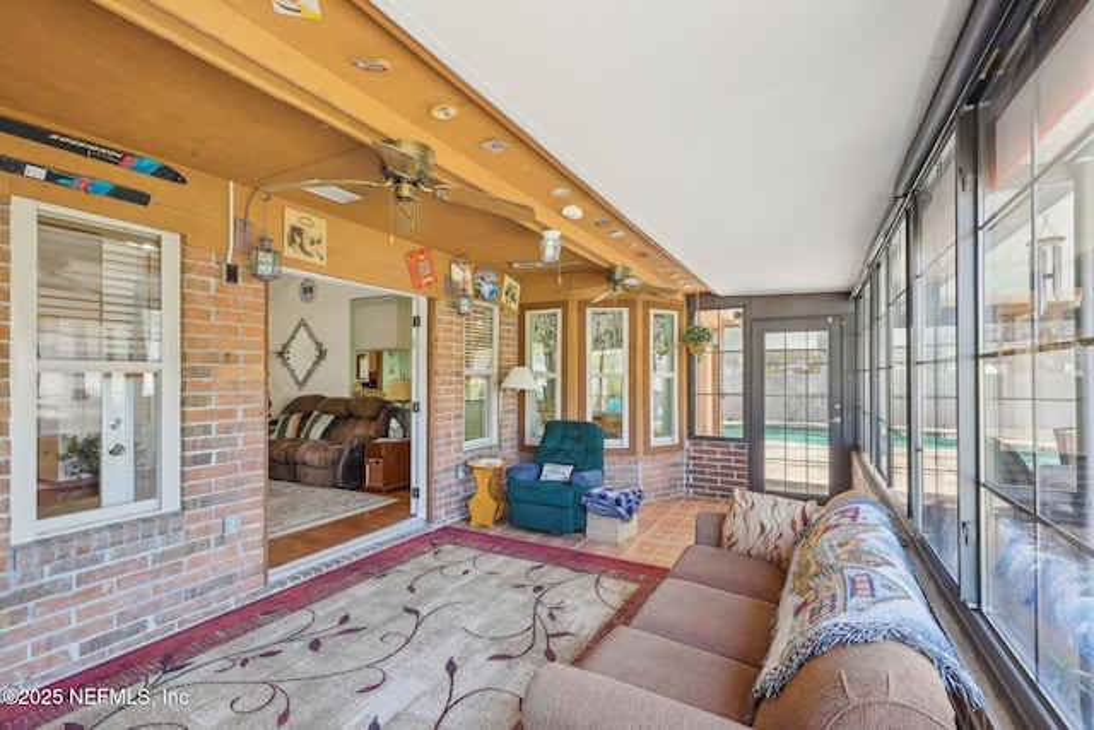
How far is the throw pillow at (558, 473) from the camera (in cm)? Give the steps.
Edge pixels: (540, 471), (572, 473)
Actual span ≈ 28.6 cm
Span in pixels = √((572 - 540)² + (473 - 471)²) = 32 px
Focal length ≈ 500 px
Distance from the camera = focal length · actual span / span in pixels = 500 · 28.6 / 32 = 446.9 cm
